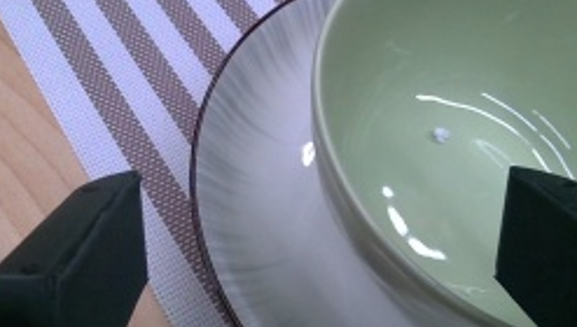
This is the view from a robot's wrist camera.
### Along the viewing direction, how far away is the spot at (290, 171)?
~18.2 centimeters

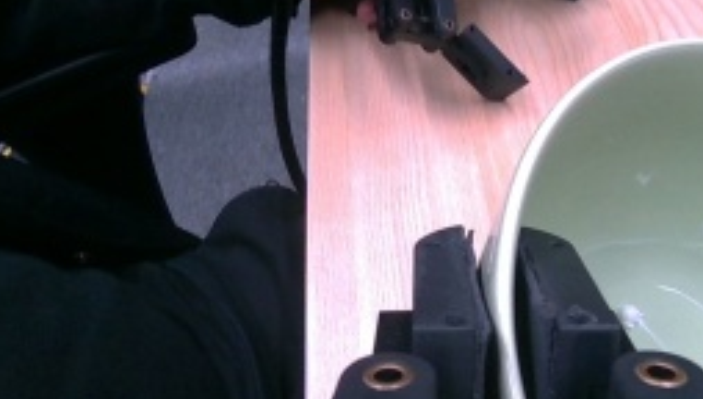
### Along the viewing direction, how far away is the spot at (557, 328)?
~6.8 centimeters

